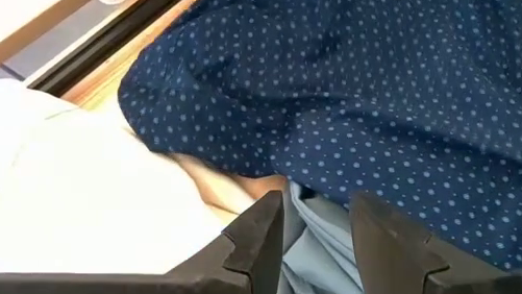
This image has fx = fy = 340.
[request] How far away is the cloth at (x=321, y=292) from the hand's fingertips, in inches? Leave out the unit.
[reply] 7.8
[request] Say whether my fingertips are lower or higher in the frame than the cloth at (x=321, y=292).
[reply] higher
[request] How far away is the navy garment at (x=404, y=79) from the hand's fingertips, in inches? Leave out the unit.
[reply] 11.1
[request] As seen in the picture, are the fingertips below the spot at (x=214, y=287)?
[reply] no
